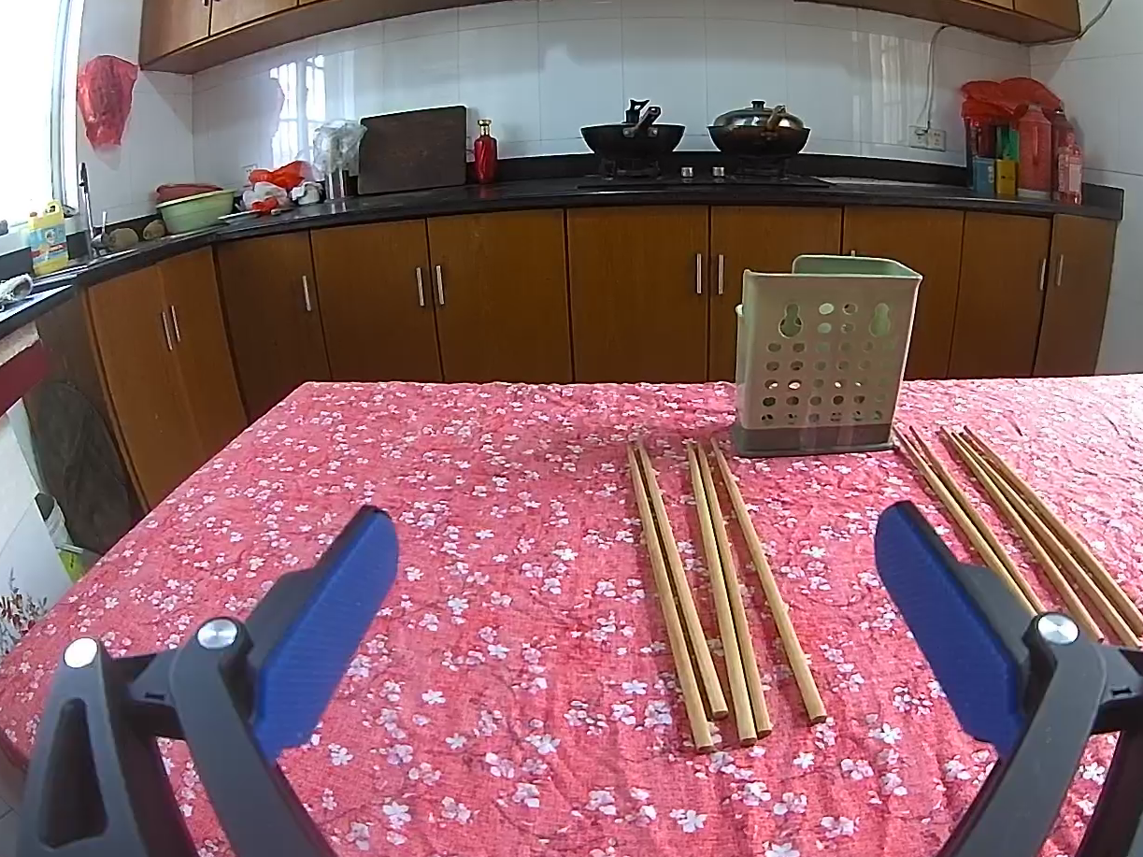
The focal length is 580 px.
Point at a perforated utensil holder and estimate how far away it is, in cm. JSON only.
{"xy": [826, 330], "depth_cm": 39.5}
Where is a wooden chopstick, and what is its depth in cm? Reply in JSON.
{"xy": [743, 516], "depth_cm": 34.8}
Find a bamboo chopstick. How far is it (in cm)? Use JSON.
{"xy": [665, 528], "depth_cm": 33.8}
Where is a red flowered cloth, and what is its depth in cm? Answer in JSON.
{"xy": [499, 773], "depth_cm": 17.9}
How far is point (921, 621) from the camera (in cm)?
8.5
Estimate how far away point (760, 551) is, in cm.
31.3
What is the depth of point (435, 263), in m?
1.49
